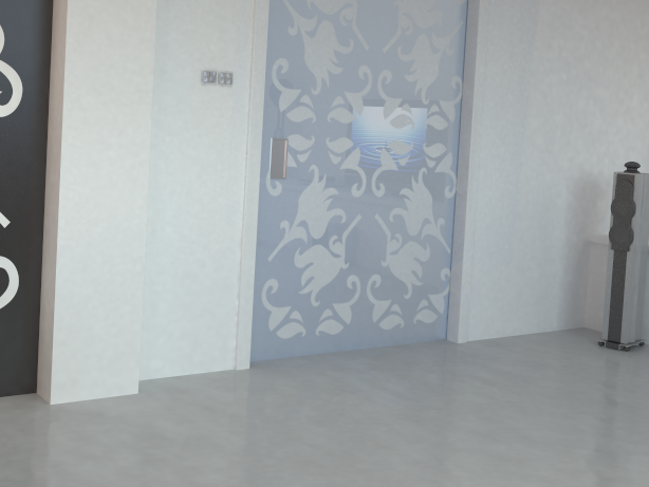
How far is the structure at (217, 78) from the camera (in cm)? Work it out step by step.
Edges: (201, 77), (232, 78)
Physical size ≈ 15.9 cm
Apparent size = √((232 - 201)² + (78 - 77)²) = 31 px
Focal length ≈ 940 px
Depth = focal length × physical size / apparent size = 940 × 15.9 / 31 = 482.1 cm
